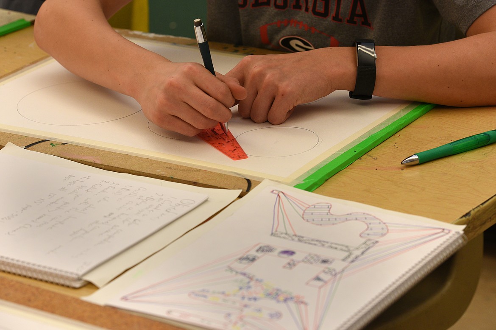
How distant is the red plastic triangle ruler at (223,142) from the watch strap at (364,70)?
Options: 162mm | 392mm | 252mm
162mm
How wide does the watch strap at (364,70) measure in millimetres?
19mm
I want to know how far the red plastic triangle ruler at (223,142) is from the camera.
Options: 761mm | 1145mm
761mm
